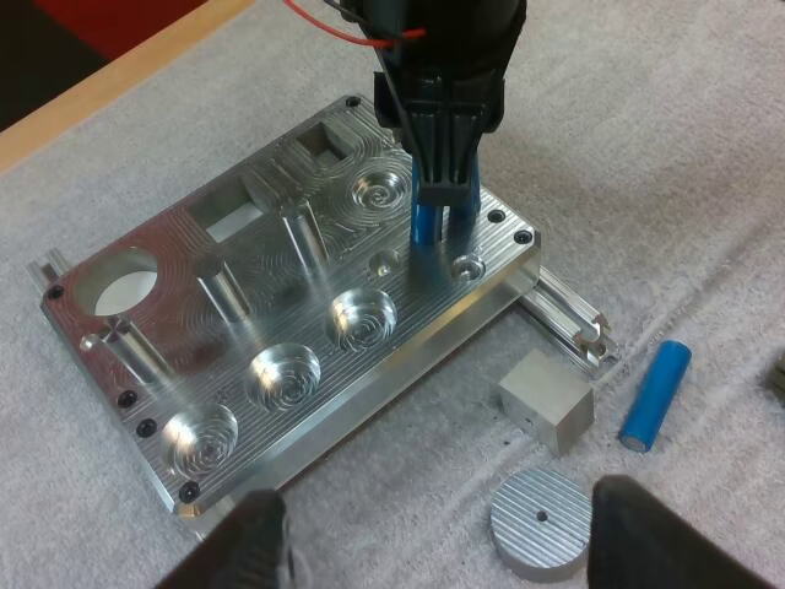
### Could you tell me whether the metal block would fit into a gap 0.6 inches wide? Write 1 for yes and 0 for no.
0

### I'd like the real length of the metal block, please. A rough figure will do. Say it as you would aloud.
Two inches.

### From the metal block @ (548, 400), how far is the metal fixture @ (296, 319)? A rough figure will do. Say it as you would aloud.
Six inches.

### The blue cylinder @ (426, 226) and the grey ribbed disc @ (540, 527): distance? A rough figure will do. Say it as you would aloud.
Seven inches.

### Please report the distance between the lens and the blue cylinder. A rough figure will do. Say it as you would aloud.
Sixteen inches.

